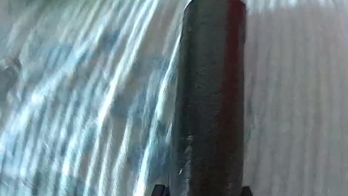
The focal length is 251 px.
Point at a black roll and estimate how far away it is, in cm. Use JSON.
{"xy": [212, 106], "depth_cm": 10.0}
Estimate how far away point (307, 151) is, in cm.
12.9
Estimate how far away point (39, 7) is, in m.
0.172
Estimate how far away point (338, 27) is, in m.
0.155
